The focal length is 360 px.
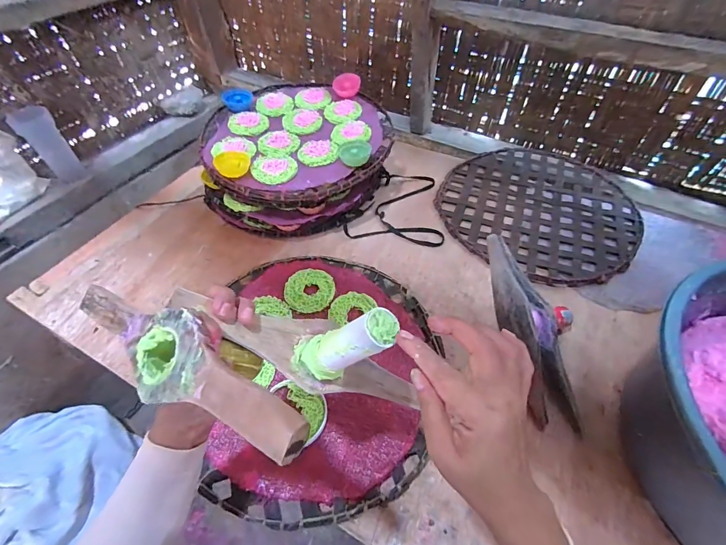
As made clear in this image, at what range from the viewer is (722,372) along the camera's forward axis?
18.00 inches

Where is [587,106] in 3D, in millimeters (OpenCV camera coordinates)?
(505, -375, 800)

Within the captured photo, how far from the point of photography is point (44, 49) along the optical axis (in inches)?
32.89

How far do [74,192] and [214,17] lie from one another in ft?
2.137

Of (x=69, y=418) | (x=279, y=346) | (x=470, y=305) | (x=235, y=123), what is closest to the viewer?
(x=279, y=346)

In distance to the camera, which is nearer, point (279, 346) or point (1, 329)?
point (279, 346)

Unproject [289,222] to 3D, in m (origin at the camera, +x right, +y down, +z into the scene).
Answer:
(-0.136, -0.092, 0.661)

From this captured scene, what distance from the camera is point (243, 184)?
0.630 m

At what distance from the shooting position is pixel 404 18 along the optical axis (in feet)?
2.856

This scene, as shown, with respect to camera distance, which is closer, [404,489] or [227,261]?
[404,489]

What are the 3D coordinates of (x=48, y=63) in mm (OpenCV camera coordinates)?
(-761, -506, 856)

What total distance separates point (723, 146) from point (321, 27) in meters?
0.962

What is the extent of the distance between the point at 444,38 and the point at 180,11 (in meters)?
0.796

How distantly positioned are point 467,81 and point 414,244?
51.2 centimetres

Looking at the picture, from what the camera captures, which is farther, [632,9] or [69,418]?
[69,418]

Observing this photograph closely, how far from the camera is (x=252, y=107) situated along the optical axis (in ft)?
2.528

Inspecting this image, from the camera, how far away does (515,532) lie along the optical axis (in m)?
0.236

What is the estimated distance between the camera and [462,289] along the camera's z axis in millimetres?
614

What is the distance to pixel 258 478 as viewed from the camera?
43.5 cm

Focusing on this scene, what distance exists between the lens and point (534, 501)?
244 mm

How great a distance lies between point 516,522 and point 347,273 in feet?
1.400

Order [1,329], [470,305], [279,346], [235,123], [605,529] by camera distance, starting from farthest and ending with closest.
[1,329] → [235,123] → [470,305] → [605,529] → [279,346]

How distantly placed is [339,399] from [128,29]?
3.725 ft
